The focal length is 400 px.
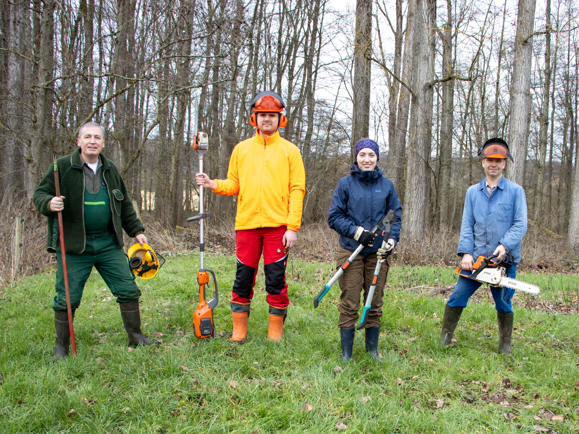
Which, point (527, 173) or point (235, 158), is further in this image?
point (527, 173)

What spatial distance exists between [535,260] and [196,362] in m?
10.4

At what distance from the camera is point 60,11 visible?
977cm

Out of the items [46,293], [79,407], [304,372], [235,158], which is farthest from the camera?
[46,293]

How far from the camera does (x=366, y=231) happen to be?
355 centimetres

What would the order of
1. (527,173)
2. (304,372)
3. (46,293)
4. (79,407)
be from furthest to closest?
(527,173) > (46,293) > (304,372) > (79,407)

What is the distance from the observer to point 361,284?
12.6 feet

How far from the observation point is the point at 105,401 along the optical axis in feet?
9.59

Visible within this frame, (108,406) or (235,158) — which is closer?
(108,406)

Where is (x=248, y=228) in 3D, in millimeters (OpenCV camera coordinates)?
(-410, 111, 4009)

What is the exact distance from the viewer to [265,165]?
159 inches

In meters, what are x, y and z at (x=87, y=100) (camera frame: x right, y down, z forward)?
(-5.40, -3.12, 10.82)

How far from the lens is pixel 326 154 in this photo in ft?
63.9

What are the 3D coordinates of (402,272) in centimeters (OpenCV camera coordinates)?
(233, 113, 820)

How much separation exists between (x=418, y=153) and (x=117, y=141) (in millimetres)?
8465

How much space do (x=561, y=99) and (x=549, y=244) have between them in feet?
44.1

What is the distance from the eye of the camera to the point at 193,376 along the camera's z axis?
3.36 m

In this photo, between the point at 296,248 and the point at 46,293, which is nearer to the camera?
the point at 46,293

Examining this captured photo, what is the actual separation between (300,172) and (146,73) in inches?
363

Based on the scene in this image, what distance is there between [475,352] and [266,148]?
118 inches

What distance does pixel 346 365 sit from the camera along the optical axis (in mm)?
3602

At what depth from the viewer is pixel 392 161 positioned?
1277 cm

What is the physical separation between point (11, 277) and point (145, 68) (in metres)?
5.14
